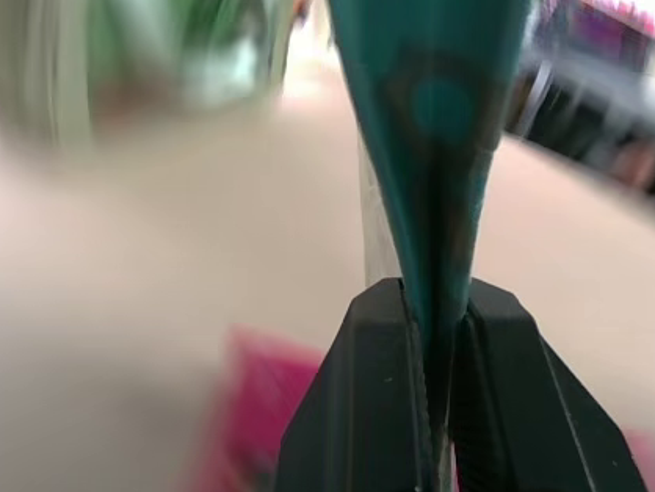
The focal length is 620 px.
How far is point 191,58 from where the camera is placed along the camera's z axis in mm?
448

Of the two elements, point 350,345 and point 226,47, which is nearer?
point 350,345

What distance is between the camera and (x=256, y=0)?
47.5 centimetres

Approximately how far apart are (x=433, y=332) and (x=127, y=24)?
0.366 m

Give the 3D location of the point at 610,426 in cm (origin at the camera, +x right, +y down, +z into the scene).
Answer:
(2.9, 1.9, 6.2)

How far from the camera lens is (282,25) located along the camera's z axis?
0.525 meters

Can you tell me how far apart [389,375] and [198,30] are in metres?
0.418

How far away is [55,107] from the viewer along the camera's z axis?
0.403 m

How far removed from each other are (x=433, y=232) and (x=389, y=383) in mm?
18

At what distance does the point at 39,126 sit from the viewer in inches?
16.51

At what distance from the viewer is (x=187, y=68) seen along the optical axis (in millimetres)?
449

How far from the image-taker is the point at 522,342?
69 millimetres

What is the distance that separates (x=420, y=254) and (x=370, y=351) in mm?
13

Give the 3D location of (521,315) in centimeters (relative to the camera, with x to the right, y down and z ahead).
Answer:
(2.3, 0.8, 7.3)

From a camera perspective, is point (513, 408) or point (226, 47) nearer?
point (513, 408)

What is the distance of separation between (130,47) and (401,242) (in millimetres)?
368

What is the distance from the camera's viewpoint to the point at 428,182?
0.229 feet

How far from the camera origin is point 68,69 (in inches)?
15.17

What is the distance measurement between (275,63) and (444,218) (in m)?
0.507

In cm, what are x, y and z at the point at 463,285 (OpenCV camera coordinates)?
(1.6, 0.5, 7.4)
